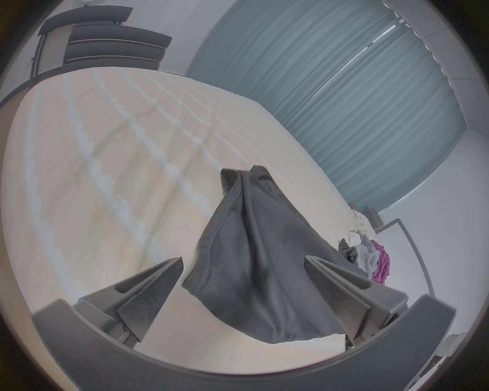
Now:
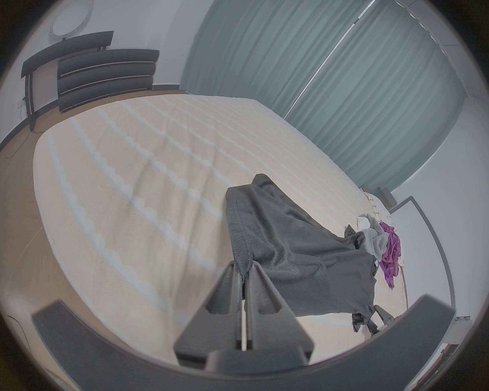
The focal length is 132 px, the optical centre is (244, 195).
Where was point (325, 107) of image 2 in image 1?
[326, 121]
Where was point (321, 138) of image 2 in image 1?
[317, 151]
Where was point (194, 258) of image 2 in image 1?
[154, 259]
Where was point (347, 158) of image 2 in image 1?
[340, 174]
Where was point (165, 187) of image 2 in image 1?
[136, 155]
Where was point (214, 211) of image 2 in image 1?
[195, 196]
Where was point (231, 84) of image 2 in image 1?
[235, 84]
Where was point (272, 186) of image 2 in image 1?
[270, 182]
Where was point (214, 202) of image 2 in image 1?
[197, 186]
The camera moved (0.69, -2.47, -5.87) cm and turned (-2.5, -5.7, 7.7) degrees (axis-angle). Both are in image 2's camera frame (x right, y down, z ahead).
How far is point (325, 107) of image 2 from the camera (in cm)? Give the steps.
In image 1: (326, 121)
Lens distortion: too large to triangulate
Estimated depth ≈ 108.9 cm
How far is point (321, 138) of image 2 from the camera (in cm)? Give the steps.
In image 1: (317, 151)
Lens distortion: too large to triangulate
Estimated depth ≈ 129.4 cm
